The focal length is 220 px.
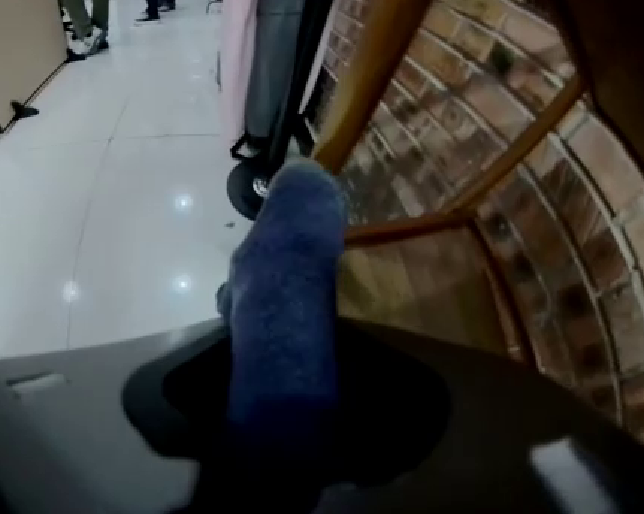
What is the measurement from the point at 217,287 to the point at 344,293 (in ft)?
1.586

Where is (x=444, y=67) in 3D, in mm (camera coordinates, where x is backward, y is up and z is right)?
(-299, 320, 236)

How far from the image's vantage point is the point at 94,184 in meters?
0.499

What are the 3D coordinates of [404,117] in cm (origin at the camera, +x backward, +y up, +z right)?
(-41.4, 28.5, 18.4)

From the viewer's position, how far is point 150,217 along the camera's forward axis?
54.9cm

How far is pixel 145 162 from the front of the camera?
1.968 feet

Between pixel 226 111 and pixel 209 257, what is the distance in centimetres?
39.5

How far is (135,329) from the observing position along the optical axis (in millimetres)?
443

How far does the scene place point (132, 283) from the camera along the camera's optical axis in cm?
47.4

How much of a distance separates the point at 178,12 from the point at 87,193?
278.7cm

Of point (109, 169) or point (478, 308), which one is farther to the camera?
point (109, 169)

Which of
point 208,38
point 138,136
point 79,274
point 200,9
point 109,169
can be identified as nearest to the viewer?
point 79,274

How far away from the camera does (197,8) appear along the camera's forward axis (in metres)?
1.482

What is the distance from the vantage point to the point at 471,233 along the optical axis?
283mm

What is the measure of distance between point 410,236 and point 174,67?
1.557 m

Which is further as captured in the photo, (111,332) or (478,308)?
(111,332)

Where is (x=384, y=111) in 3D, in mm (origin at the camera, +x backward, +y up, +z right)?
(-455, 330, 158)

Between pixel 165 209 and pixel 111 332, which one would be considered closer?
pixel 111 332

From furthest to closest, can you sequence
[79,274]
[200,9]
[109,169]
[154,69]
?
[200,9] → [154,69] → [109,169] → [79,274]

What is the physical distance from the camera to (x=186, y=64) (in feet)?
2.933

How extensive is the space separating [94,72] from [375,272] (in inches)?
70.56

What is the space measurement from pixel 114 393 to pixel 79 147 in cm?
88.6

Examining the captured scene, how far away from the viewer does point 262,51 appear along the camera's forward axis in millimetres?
307
